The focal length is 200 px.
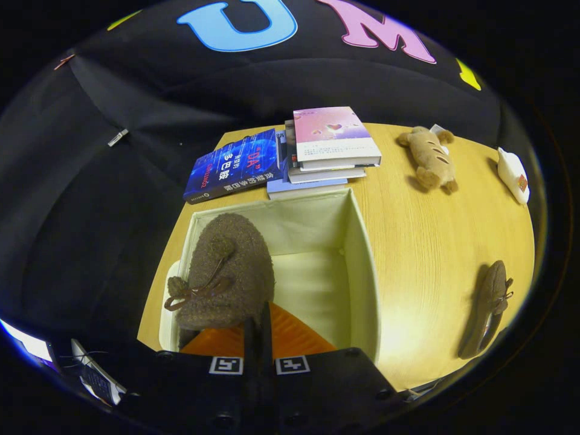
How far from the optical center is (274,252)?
346 millimetres

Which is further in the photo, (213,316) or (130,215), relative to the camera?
(130,215)

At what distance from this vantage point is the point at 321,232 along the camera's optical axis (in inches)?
11.36

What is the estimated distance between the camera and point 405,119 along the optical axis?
54.8 centimetres

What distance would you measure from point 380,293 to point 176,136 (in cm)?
97.6

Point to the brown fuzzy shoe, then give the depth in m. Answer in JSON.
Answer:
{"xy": [229, 272], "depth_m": 0.128}

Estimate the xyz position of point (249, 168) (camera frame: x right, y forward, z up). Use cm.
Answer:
(-8.9, 42.8, 12.6)

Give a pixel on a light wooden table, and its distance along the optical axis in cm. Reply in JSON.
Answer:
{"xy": [429, 241], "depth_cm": 31.8}

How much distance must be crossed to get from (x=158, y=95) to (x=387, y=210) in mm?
921

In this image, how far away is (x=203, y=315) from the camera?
0.10m

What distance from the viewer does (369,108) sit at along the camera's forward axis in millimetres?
549

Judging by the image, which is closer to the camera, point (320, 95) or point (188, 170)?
point (320, 95)

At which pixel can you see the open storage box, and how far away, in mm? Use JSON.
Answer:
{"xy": [365, 266], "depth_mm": 189}

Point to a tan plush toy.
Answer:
(431, 159)

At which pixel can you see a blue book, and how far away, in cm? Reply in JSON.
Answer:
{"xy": [233, 166], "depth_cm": 45.7}

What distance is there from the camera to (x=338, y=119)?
435mm

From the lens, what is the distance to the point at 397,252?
12.93 inches

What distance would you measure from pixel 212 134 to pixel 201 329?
0.87 metres

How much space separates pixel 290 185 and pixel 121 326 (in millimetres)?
1006

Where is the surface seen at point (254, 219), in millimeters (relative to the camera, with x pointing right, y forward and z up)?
(-47, 259, -3)

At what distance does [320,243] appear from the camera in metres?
0.32
